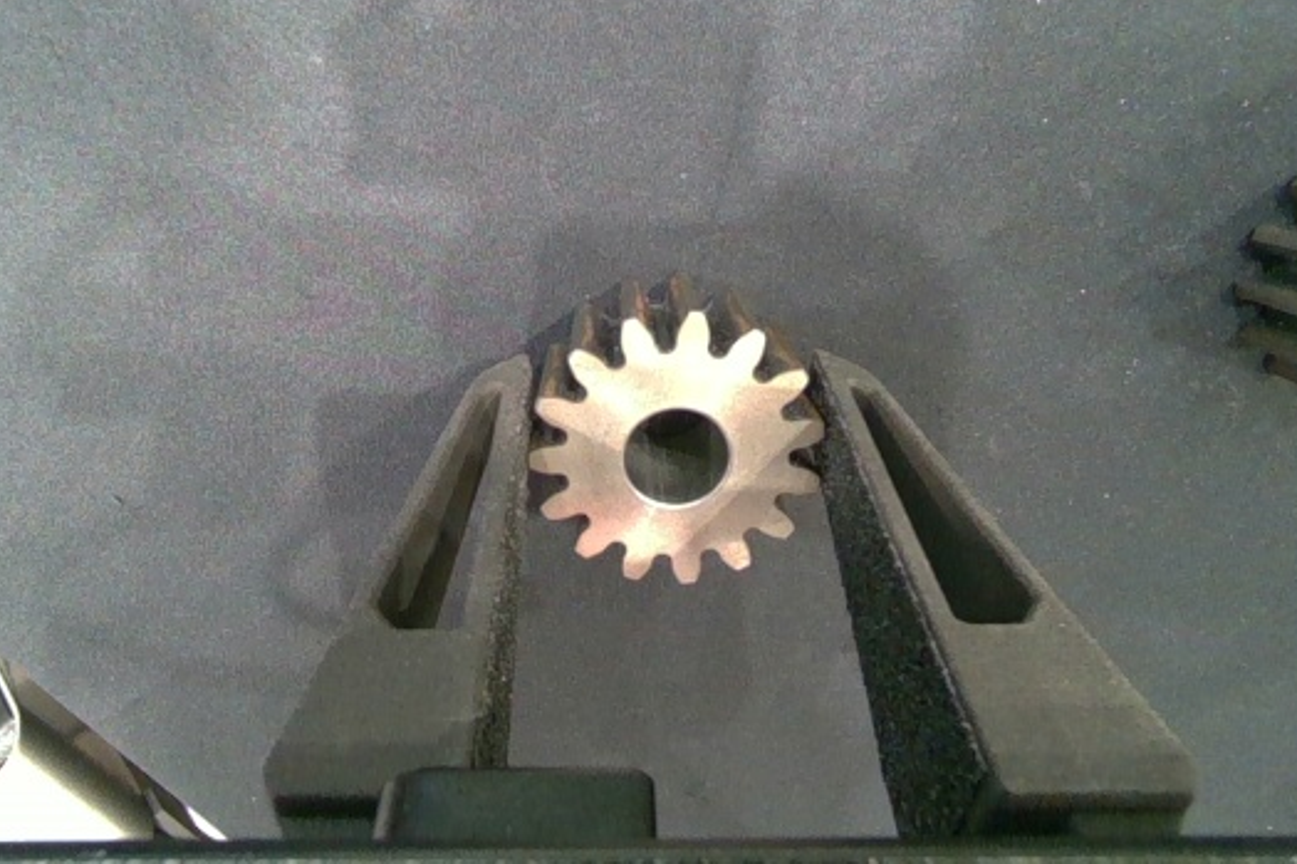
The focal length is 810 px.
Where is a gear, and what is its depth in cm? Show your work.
Position in the image: (706, 471)
Endpoints: (541, 417), (815, 442)
Span in the image = sqrt((815 - 541)**2 + (442 - 417)**2) = 275 px
Real span ~ 3.9 cm
Depth = focal length * real span / span in the image = 810 * 3.9 / 275 = 11.5 cm
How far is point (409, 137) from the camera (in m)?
0.120
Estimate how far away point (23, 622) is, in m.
0.155
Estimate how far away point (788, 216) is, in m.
0.123
